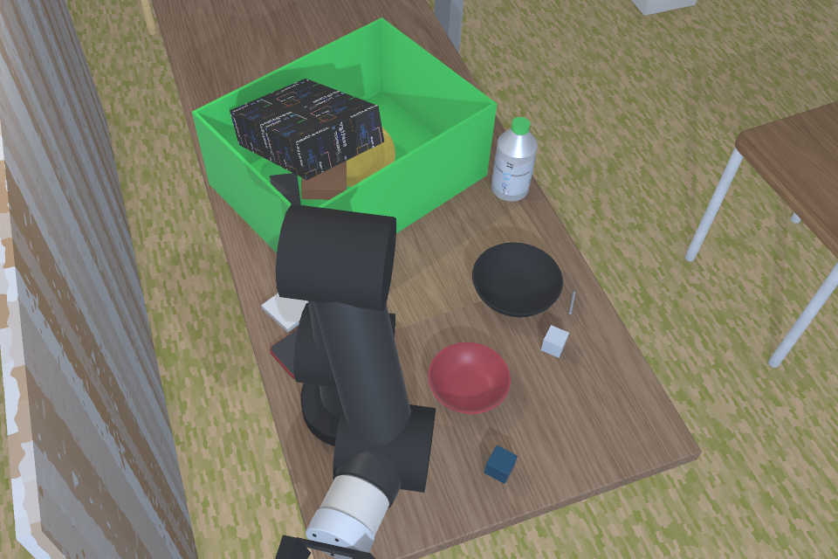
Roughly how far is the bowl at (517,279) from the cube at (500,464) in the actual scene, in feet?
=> The distance separating the bowl at (517,279) and the cube at (500,464) is roughly 1.1 feet.
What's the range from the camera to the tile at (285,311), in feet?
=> The tile at (285,311) has a depth from the camera of 4.3 feet.
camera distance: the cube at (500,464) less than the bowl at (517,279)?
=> Yes
